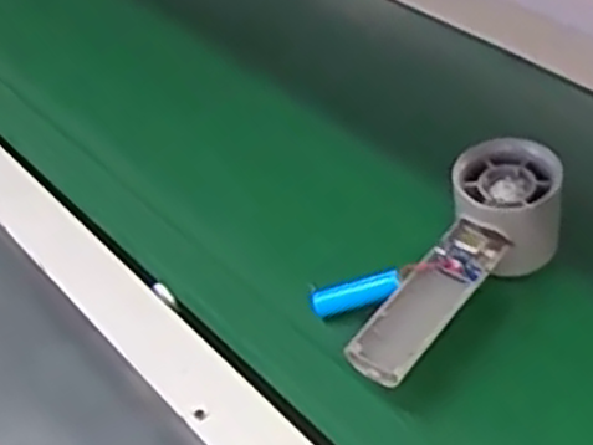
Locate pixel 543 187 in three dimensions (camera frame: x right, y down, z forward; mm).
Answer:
(133, -19, 533)

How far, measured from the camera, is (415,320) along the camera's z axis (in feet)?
1.637

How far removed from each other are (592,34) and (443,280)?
0.324m

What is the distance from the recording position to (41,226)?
2.049 ft

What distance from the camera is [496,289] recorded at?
0.551m

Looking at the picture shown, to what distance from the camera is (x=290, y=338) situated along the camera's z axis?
0.547m

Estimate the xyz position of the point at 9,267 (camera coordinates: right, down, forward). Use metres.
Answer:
(-0.180, 0.028, 0.610)

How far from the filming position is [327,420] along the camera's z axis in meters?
0.514

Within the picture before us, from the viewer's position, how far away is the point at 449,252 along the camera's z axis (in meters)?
0.523

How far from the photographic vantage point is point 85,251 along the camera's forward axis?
0.595 m

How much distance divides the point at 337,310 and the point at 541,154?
13.8cm

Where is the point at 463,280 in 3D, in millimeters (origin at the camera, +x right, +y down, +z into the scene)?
(86, 30, 509)

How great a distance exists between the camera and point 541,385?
51.4cm

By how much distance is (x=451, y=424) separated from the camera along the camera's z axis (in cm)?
50.3
